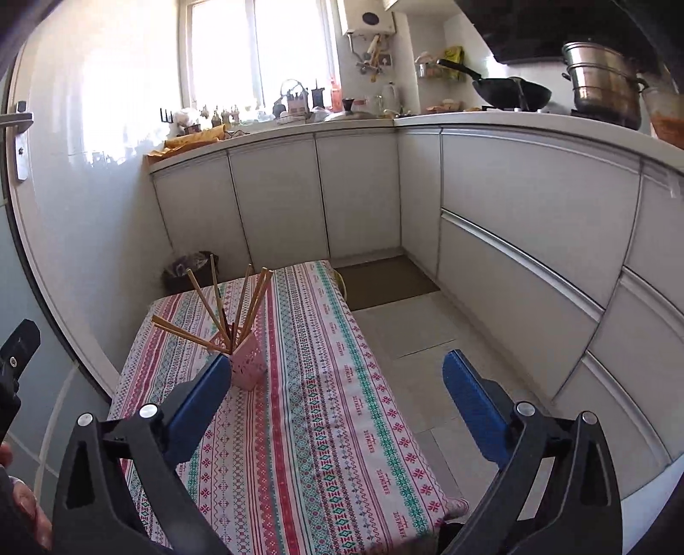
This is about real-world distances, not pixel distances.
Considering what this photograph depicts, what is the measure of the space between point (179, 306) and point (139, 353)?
0.21 meters

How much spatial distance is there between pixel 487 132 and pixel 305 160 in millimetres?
786

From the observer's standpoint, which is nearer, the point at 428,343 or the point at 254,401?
the point at 254,401

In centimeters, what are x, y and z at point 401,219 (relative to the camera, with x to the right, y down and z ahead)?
(33.5, -33.2, 133.0)

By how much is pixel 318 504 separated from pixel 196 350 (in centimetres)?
43.4

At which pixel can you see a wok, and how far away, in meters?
(511,92), 0.547 meters

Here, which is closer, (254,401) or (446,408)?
(254,401)

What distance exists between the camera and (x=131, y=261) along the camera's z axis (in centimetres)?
75.5

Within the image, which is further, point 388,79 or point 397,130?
point 388,79

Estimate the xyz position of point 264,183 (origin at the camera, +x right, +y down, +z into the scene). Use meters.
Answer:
(-0.330, -0.447, 1.103)

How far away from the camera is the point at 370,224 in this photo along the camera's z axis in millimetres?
1324

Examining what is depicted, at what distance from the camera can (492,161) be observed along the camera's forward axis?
0.59m

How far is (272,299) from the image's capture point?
2.258ft

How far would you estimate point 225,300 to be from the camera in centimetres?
69.7

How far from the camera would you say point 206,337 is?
0.57m

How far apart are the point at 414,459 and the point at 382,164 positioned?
3.950ft

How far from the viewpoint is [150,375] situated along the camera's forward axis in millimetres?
463

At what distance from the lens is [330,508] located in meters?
0.25
